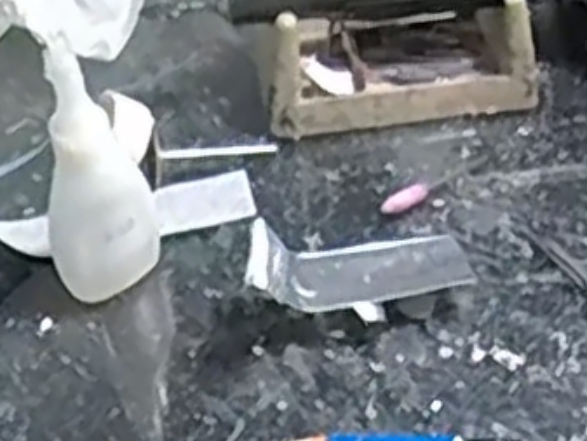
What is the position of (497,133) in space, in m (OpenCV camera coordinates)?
(0.073, -0.031, 0.414)

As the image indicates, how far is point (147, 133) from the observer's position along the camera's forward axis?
0.40 m

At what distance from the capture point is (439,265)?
0.36 metres

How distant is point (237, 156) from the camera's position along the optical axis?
412 mm

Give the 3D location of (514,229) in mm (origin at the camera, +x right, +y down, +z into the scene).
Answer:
(73, 3, 378)

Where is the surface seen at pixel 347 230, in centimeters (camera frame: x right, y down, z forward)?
(1.8, 0.4, 38.1)

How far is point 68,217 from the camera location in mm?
341

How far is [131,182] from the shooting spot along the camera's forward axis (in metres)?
0.35

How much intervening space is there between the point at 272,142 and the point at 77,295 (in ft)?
0.32

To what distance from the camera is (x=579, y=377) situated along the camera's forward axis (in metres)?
0.33

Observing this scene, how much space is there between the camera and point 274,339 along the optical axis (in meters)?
0.35

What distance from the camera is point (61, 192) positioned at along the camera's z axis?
338 mm

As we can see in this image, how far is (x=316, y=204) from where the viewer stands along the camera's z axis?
0.39 m

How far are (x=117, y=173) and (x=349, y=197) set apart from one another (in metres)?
0.09
